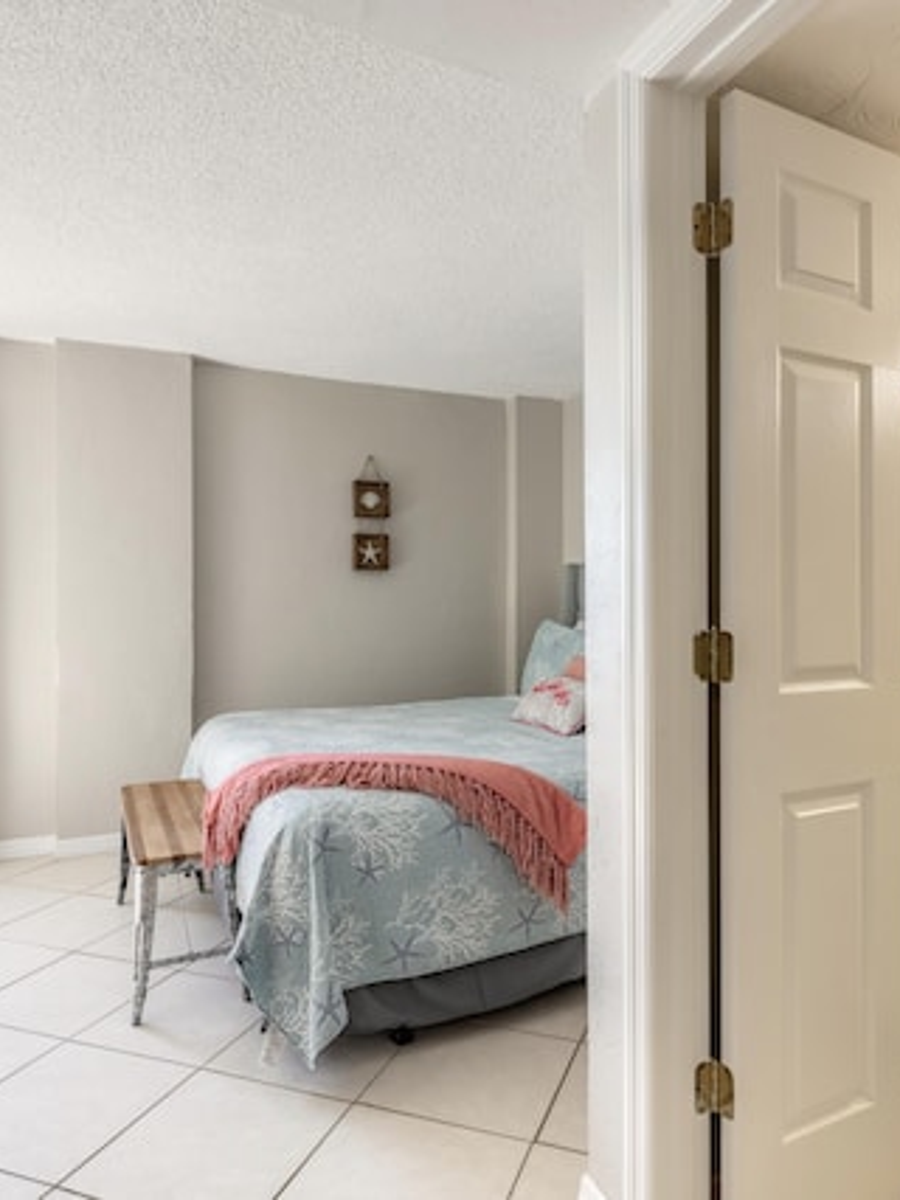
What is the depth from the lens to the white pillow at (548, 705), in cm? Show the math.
Edge pixels: (512, 714), (585, 714)
True span across the line of sight ≈ 29.9 cm
Span in pixels = 585 - 512 = 73 px
Focal length ≈ 880 px
Distance from the camera = focal length · true span / span in pixels = 880 · 29.9 / 73 = 360.4 cm
